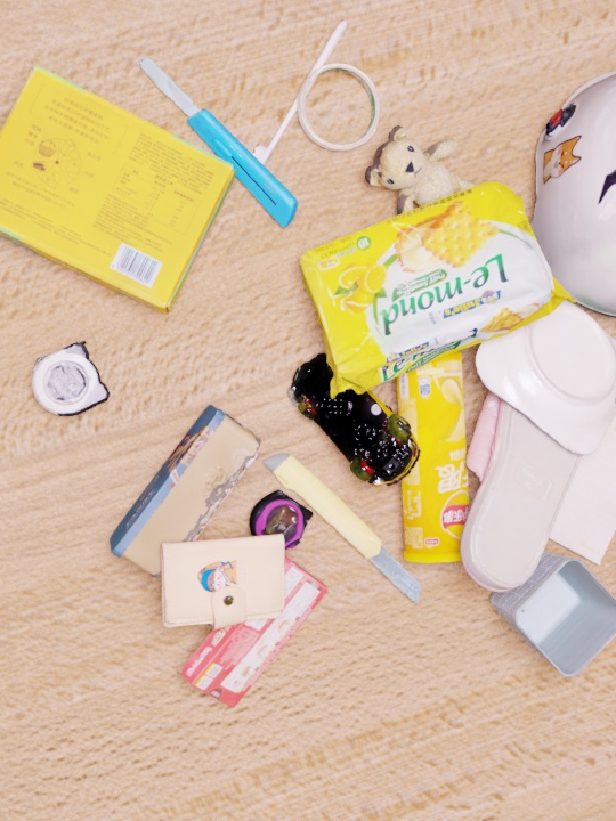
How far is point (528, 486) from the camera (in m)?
1.03
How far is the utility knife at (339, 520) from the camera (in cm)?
107.3
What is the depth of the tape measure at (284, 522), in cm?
105.1
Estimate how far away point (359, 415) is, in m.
1.02
